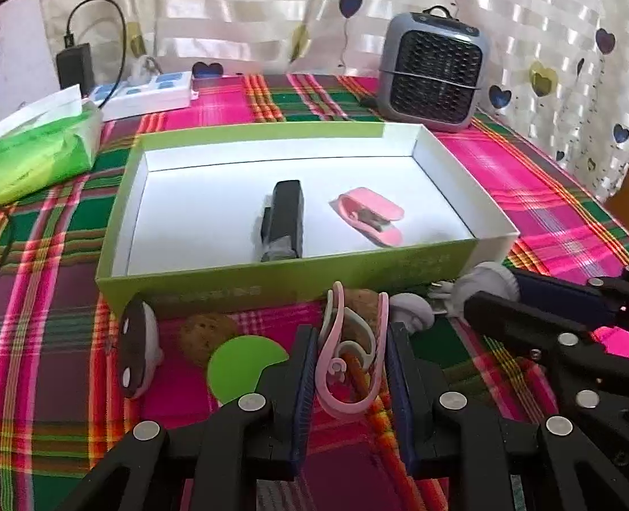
What's the camera's distance to the spot at (155, 72)? 0.396 metres
Which is nearer to the camera, would you say: the spot at (381, 481) or the spot at (273, 325)? the spot at (381, 481)
the spot at (227, 332) further than 0.059 metres from cam yep
Work out how far the spot at (273, 325) is from the spot at (227, 332). 0.033 metres
Which one is more distant from the lens: the spot at (560, 264) or the spot at (329, 467)? the spot at (560, 264)
What is the depth value of the spot at (536, 266)? 0.223 metres
I'm wondering how far the spot at (536, 266) is from the spot at (155, 72). 0.494 metres
